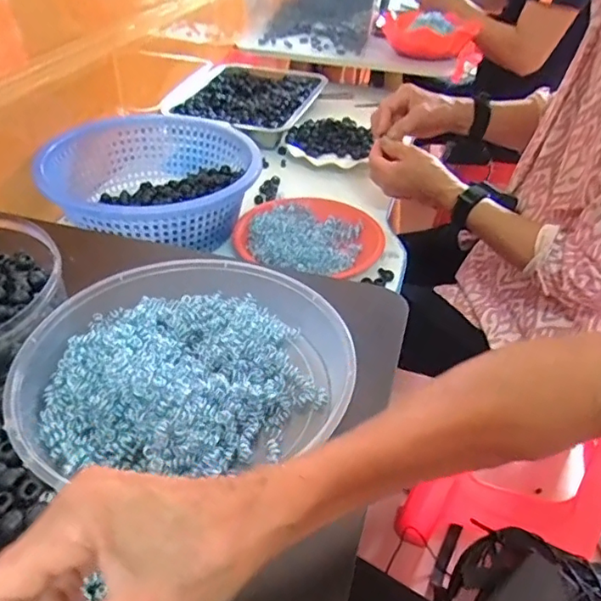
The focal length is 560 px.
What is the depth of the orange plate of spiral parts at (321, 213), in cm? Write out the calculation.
Opposite edges: (236, 222), (384, 249)
Physical size ≈ 20.3 cm
Apparent size = √((384 - 236)² + (249 - 222)²) = 150 px
Distance = focal length · physical size / apparent size = 560 · 20.3 / 150 = 75.8 cm
